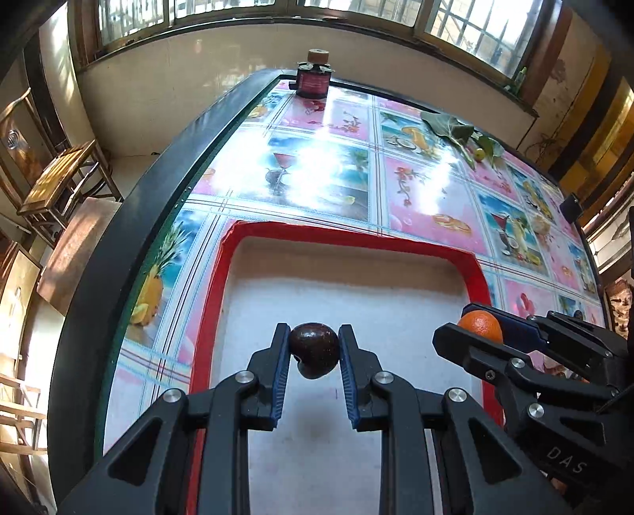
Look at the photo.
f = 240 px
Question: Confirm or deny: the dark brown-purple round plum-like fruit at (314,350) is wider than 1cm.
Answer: yes

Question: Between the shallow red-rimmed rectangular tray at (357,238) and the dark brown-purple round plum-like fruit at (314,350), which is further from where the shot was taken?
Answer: the shallow red-rimmed rectangular tray

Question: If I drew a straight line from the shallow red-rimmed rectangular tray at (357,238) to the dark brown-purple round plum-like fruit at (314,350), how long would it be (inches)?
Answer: 4in

